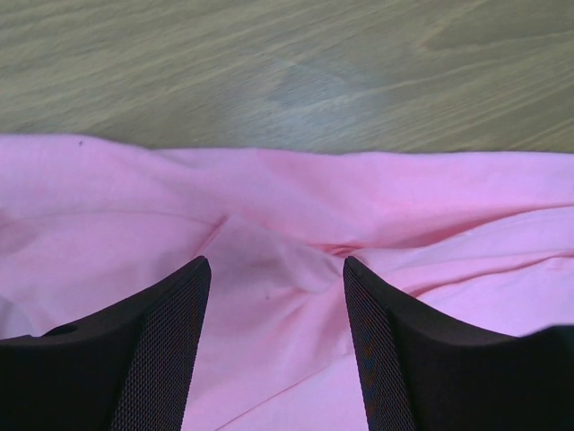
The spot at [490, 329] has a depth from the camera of 27 centimetres.
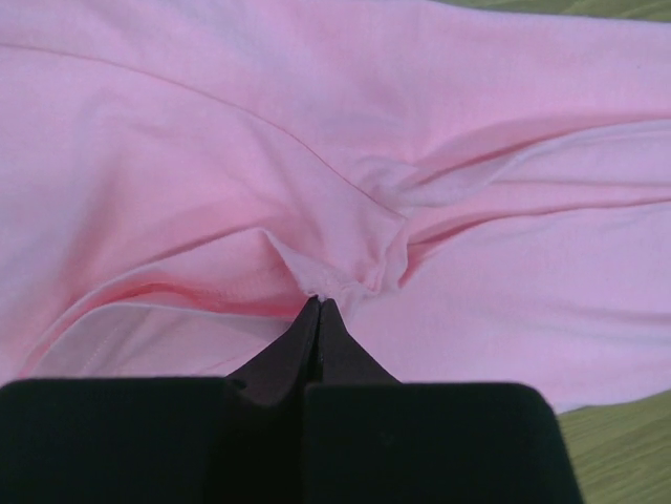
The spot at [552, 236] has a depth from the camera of 21 centimetres.
